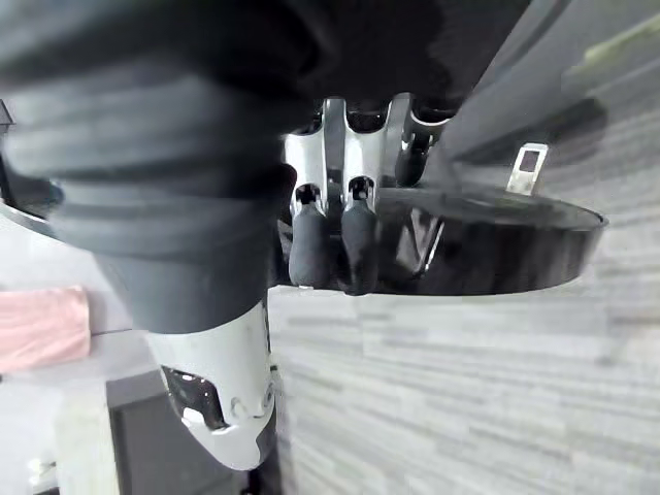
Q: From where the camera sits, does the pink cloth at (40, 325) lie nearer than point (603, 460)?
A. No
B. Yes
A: A.
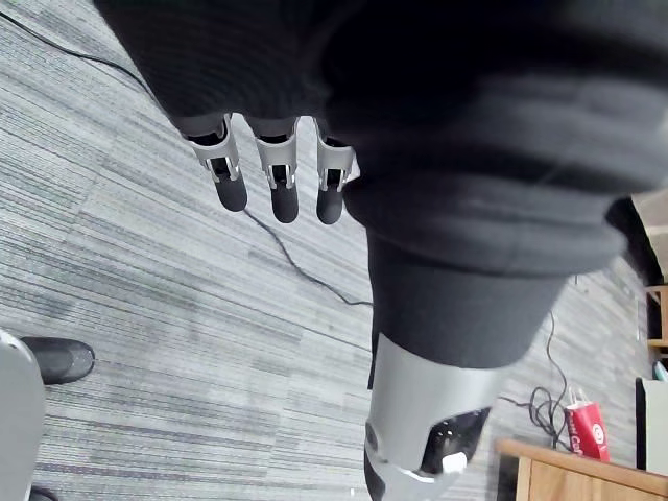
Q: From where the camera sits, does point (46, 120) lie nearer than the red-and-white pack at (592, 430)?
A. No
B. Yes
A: B.
